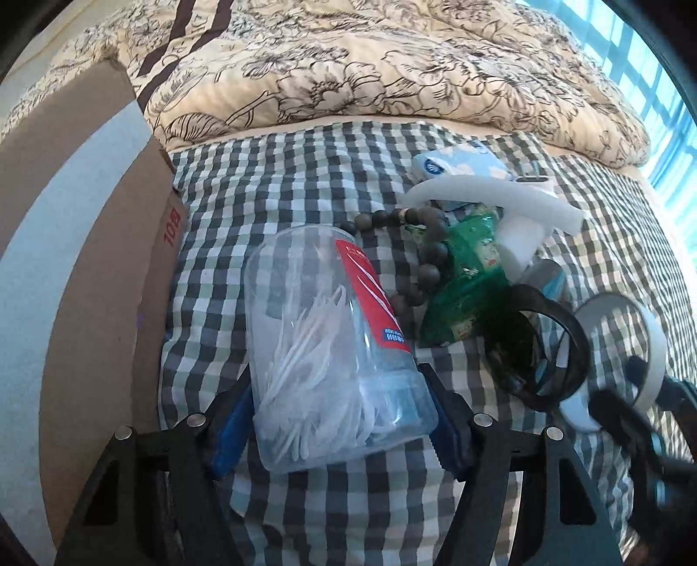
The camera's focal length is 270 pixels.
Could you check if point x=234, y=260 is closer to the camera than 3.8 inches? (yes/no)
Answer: no
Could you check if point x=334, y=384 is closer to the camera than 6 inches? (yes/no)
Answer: yes
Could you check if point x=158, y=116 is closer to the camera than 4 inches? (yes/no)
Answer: no
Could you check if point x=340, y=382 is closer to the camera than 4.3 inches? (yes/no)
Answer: yes
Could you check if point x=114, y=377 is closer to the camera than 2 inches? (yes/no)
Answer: no
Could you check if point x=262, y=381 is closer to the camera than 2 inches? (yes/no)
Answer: no
